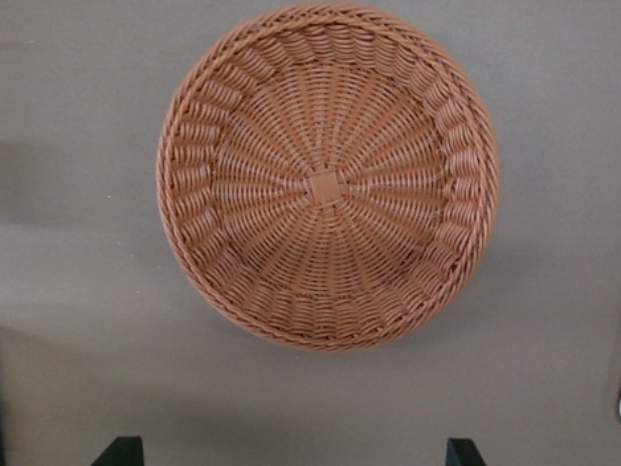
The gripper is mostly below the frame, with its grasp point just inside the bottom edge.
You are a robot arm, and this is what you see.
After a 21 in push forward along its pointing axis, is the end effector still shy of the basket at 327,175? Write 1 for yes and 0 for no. 0
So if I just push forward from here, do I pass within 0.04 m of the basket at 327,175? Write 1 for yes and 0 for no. 0
